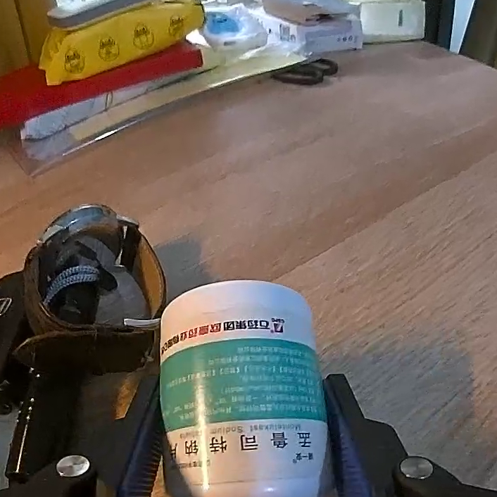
### Give a pixel on a green label, and its distance along the optical axis in mm.
(243, 409), 95 millimeters

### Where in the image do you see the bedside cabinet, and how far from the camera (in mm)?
I can't tell, because I don't see any bedside cabinet.

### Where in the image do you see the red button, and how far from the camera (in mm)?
I'd need a view that shows the red button, and this one doesn't.

